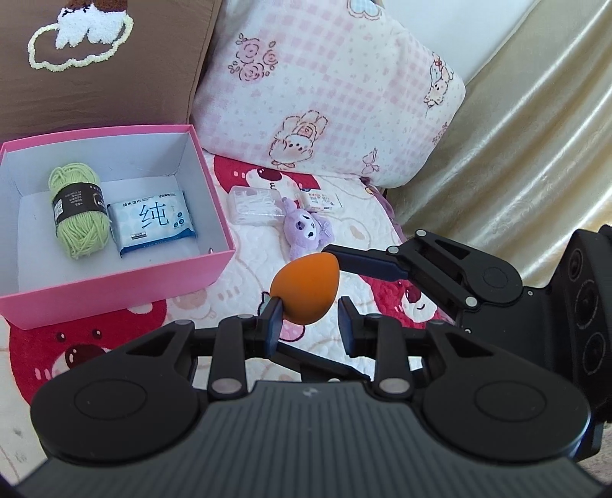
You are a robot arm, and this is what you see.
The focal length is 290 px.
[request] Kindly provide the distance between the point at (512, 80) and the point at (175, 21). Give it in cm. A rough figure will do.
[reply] 90 cm.
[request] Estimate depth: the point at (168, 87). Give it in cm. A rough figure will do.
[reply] 33 cm.
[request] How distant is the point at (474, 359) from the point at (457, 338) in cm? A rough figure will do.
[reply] 2 cm.
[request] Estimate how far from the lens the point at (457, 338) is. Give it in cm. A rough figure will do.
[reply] 8 cm.
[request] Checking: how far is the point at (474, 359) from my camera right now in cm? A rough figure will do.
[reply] 6 cm.
